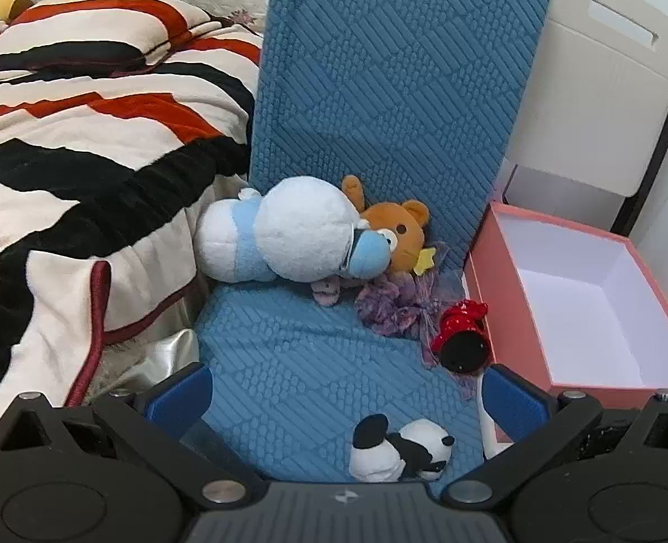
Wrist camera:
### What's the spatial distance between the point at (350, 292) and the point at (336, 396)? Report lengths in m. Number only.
0.175

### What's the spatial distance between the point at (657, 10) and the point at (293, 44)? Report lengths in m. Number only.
0.583

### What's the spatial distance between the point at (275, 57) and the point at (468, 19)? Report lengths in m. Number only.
0.254

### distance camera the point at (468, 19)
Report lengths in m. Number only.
0.438

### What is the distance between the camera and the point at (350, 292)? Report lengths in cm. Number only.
59.3

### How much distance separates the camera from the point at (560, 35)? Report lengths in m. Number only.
0.464

